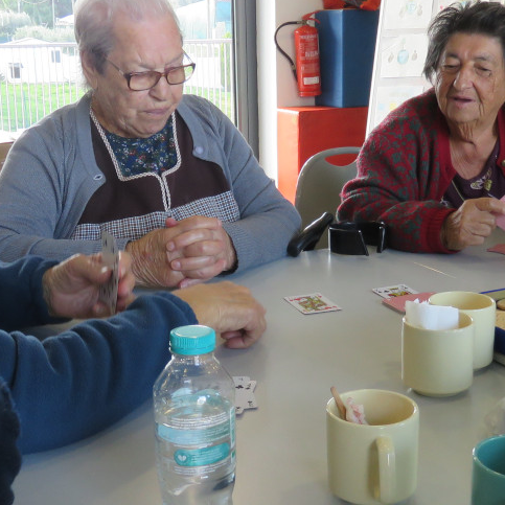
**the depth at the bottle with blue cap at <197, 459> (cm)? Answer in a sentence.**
Measured from the camera, the bottle with blue cap at <197, 459> is 74.9 centimetres away.

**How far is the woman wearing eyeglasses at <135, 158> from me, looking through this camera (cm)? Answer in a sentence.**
The woman wearing eyeglasses at <135, 158> has a depth from the camera of 180.3 centimetres.

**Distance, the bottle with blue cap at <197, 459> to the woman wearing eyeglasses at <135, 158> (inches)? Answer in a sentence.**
The distance from the bottle with blue cap at <197, 459> to the woman wearing eyeglasses at <135, 158> is 44.5 inches.

